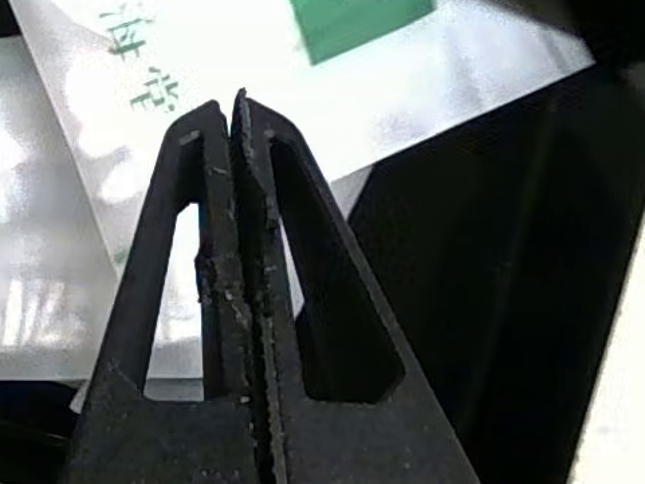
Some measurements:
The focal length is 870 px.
Query: Given point 203,129 and point 562,354, return the one closer to the camera.
Result: Point 203,129.
Query: What distance separates point 562,354 from point 97,251? Answer in m.
Result: 0.086 m.
Query: Straight-line distance, point 347,153 to point 586,191? Answer in m.
Result: 0.046 m.
Query: Estimate the camera's range to point 480,55. Answer in m.
Result: 0.170 m.
Query: Checking: how far is point 586,191 from my camera right now? Answer in m.
Result: 0.174 m.
Query: What is the depth value of point 605,31? Answer in m.
Result: 0.177 m.
Query: What distance is point 347,153 from the camera at? Answer in m.
Result: 0.162 m.
